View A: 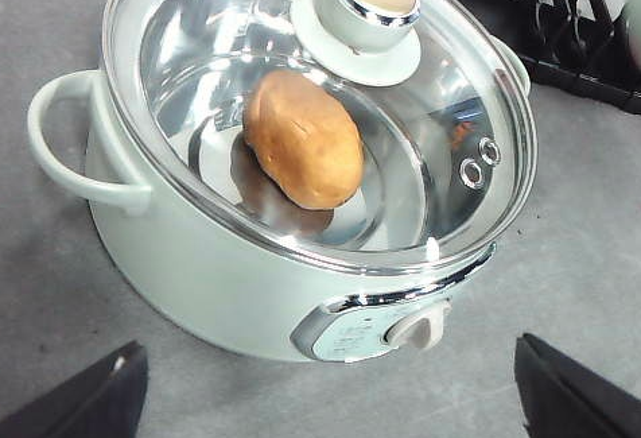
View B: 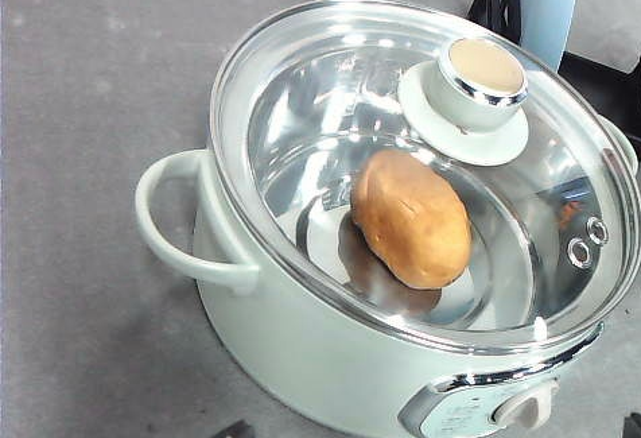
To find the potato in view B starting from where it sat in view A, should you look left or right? right
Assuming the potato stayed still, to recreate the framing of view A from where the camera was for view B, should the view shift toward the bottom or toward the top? toward the bottom
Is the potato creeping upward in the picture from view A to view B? no
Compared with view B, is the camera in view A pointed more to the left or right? right
